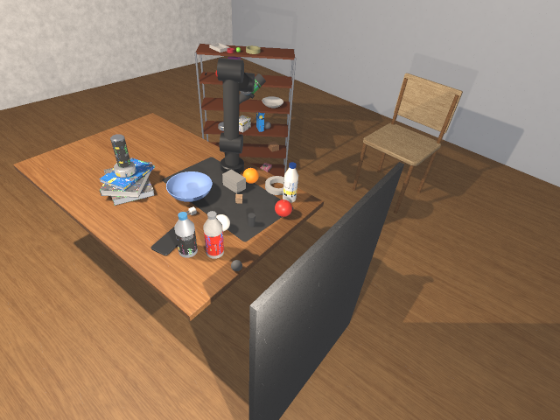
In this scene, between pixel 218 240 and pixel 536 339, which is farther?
pixel 536 339

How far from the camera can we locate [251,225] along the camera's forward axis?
142.0cm

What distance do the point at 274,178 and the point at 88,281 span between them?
1274mm

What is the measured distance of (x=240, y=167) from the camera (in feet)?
5.52

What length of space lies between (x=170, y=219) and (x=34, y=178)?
2.252ft

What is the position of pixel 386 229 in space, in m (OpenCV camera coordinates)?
(0.760, 0.141, 2.530)

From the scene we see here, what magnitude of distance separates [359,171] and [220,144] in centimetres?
143.1

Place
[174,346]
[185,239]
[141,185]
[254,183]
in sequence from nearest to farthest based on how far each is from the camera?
[185,239] < [141,185] < [254,183] < [174,346]

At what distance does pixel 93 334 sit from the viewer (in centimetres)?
179.6

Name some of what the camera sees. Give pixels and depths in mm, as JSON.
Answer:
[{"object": "can", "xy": [121, 150], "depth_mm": 1442}, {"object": "bowl", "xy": [189, 185], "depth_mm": 1594}]

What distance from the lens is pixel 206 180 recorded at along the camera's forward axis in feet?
5.20

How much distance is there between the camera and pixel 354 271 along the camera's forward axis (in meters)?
1.41

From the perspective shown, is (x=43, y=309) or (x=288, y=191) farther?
(x=43, y=309)

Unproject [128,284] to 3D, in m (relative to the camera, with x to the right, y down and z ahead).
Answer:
(-0.874, 0.431, 2.038)

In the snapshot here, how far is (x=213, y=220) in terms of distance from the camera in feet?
3.91

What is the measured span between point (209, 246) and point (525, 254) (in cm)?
227.0

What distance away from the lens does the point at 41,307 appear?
1.89 meters

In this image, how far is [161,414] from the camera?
154.0 centimetres
